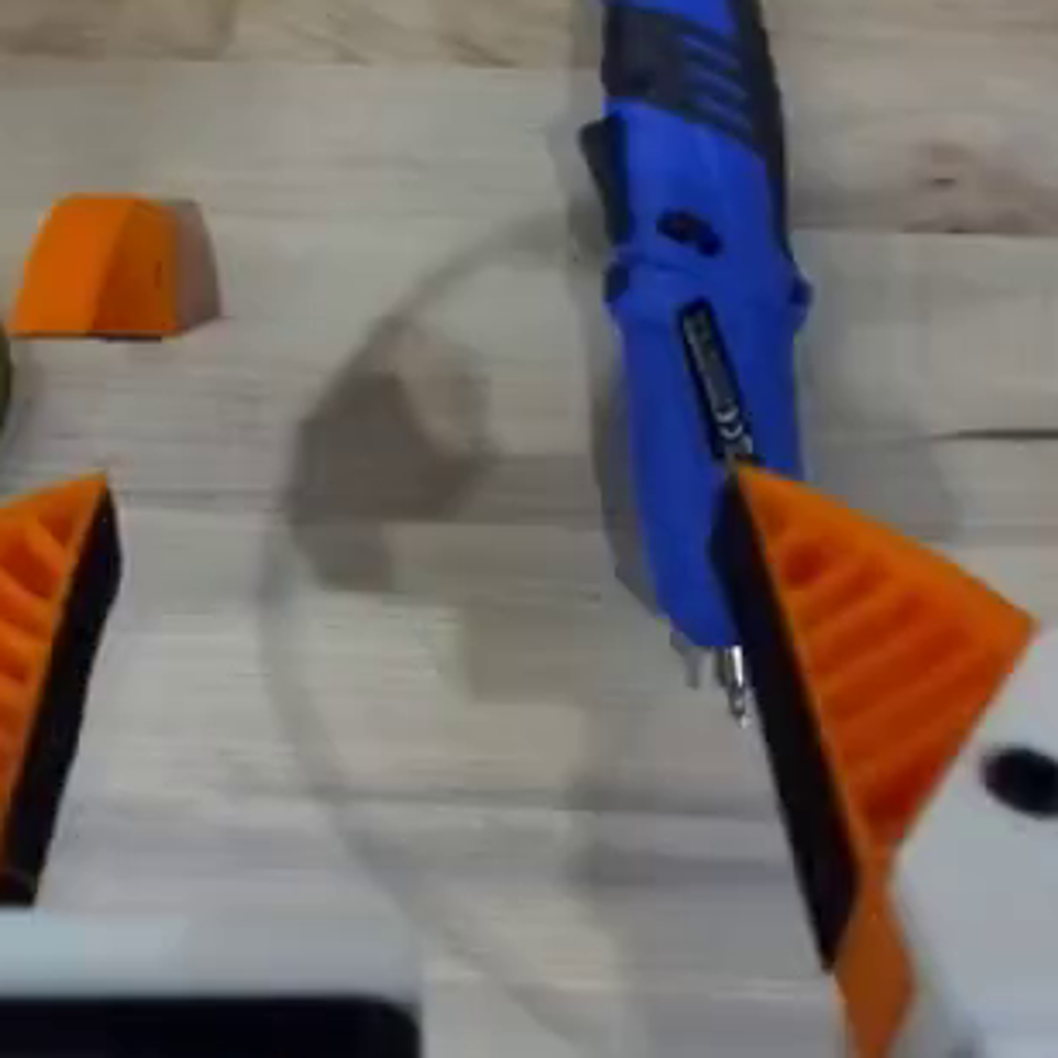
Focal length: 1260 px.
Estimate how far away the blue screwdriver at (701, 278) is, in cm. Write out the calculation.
Physical size ≈ 5.2 cm
Edges: (606, 292), (800, 264)
Apparent size = sqrt((800 - 606)^2 + (292 - 264)^2) = 196 px
Depth = focal length * physical size / apparent size = 1260 * 5.2 / 196 = 33.4 cm
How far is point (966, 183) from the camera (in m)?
0.368
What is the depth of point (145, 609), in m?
0.393
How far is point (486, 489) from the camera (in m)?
0.384
